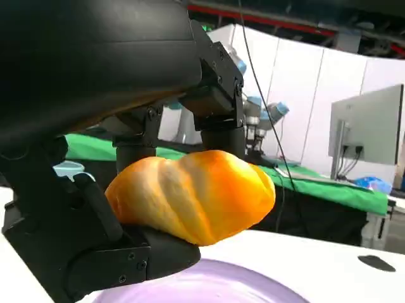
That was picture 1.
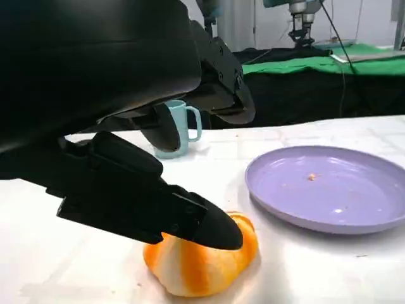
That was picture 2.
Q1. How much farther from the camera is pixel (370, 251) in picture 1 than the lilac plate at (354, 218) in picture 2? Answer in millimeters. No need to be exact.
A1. 234 mm

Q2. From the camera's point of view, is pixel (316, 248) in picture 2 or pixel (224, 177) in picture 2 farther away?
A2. pixel (224, 177) in picture 2

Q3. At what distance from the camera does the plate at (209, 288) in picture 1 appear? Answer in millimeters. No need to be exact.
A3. 259 mm

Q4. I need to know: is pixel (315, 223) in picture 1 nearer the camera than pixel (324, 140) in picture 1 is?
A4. yes

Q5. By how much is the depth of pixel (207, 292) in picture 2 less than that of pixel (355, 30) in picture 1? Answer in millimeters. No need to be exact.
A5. 2608 mm

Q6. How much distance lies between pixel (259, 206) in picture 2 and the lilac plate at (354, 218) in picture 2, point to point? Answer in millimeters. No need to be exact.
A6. 104 mm

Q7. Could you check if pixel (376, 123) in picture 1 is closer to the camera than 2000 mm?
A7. yes

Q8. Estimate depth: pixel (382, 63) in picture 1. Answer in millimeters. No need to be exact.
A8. 1908 mm

